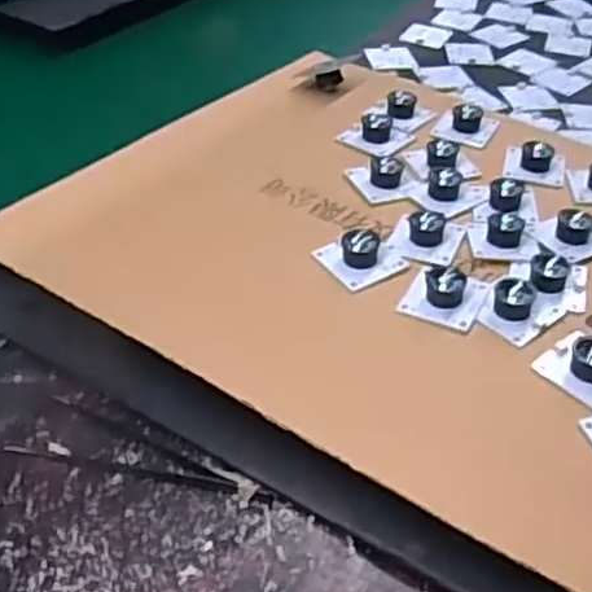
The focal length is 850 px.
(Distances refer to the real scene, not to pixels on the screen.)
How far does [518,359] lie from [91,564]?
0.234 m

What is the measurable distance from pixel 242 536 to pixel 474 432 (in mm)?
137

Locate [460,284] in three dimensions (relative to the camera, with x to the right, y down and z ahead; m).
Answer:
(0.091, -0.006, 0.465)

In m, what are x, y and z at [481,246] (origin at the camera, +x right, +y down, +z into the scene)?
(0.113, -0.030, 0.510)

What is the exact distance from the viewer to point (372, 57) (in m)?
0.776

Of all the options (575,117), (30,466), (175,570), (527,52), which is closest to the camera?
(175,570)

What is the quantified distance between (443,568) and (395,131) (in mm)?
347

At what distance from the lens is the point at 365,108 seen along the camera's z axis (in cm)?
65.1

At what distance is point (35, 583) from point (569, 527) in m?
0.250

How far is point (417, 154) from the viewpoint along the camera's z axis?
597 mm

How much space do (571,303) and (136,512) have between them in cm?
26.0

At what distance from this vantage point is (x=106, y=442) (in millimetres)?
428

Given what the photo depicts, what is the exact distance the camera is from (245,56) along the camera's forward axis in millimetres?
1201

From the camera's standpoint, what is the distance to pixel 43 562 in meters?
0.376

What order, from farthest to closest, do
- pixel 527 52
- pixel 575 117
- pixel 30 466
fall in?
pixel 527 52, pixel 575 117, pixel 30 466

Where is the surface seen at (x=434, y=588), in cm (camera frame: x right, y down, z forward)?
(6.1, 12.8, 36.5)

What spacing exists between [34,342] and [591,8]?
69.5cm

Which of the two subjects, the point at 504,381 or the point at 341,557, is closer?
the point at 341,557

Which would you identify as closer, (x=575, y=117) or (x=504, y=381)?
(x=504, y=381)

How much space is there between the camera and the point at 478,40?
81.8 centimetres

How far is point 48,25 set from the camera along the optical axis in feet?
2.537

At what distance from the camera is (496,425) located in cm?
43.9

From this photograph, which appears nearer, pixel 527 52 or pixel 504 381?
pixel 504 381
